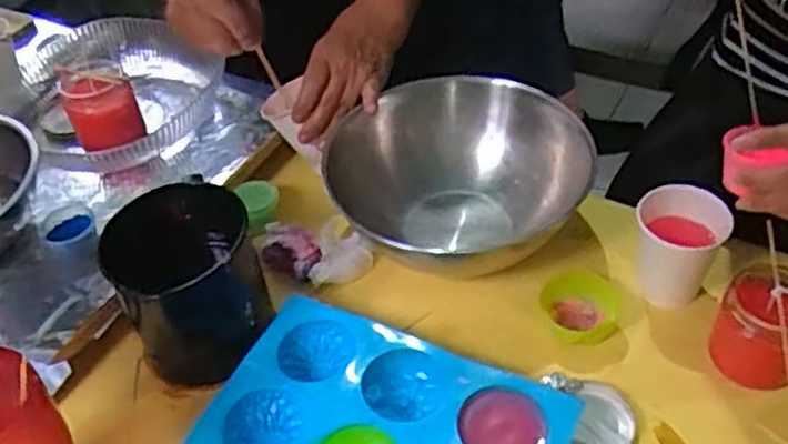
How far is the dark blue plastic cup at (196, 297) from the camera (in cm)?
66.7
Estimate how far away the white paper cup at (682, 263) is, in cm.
68.6
